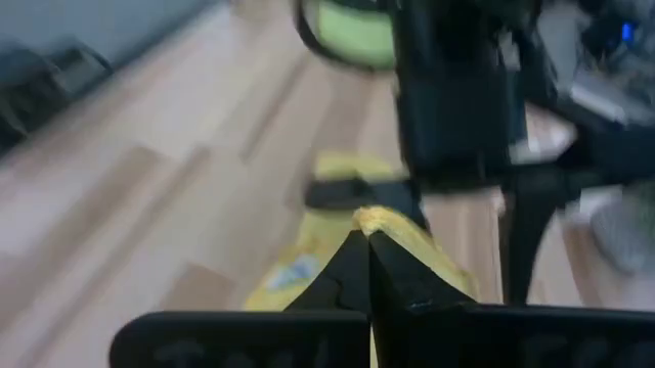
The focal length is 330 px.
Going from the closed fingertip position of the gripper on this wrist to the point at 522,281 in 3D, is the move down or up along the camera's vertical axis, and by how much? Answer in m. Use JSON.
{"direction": "down", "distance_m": 0.033}

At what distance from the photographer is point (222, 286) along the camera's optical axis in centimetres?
22.4

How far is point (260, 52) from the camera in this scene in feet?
1.312

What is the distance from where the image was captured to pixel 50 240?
0.205 meters

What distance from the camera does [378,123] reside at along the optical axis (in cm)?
39.3

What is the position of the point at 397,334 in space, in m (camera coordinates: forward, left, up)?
(0.067, -0.014, -0.030)

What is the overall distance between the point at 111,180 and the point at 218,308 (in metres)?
0.124

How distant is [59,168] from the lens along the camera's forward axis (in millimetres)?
233

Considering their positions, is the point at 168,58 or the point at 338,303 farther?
the point at 168,58

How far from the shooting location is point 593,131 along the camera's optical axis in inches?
6.26

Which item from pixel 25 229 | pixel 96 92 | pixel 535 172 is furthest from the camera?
pixel 96 92

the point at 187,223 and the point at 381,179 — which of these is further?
the point at 187,223

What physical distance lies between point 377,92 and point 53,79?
1.085 feet

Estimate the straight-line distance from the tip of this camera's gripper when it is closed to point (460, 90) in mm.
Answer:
82

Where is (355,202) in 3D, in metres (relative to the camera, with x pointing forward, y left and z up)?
(0.188, -0.015, -0.010)

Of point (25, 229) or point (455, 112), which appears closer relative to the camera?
point (455, 112)

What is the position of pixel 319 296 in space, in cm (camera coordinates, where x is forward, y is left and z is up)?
(6.3, 0.2, -2.1)

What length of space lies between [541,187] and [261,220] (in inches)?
7.48

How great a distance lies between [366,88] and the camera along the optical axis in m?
0.432

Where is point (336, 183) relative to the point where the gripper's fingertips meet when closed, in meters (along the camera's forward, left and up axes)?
(0.088, 0.006, 0.020)

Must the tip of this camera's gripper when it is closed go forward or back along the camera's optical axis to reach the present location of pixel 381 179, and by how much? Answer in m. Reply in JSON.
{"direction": "forward", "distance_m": 0.086}

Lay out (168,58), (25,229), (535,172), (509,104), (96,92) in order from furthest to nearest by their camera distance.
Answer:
(168,58)
(96,92)
(25,229)
(535,172)
(509,104)

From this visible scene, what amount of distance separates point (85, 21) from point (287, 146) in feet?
0.757

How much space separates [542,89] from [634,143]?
0.063 m

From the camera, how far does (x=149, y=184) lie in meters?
0.249

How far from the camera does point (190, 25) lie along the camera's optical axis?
385 millimetres

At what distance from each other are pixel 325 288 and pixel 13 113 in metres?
0.264
